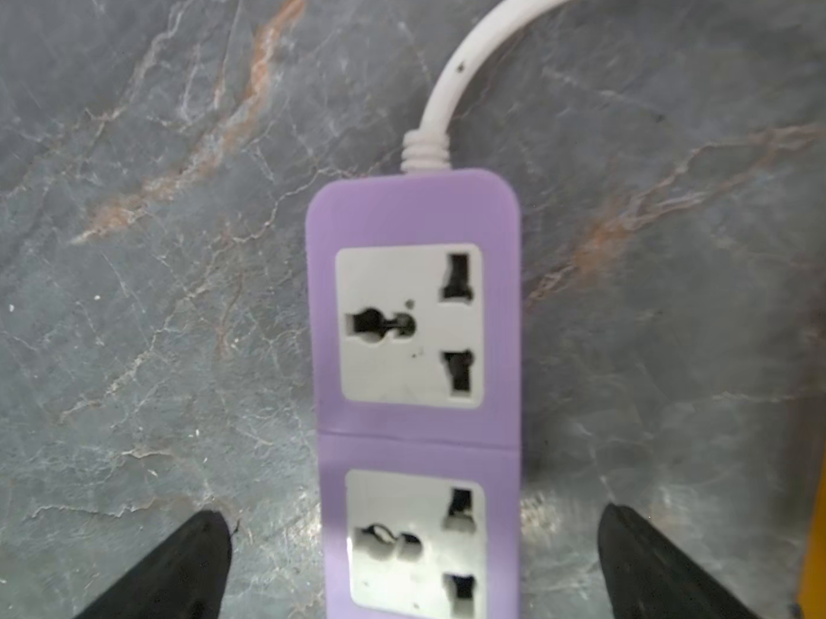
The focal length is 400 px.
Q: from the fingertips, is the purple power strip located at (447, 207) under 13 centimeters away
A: Yes.
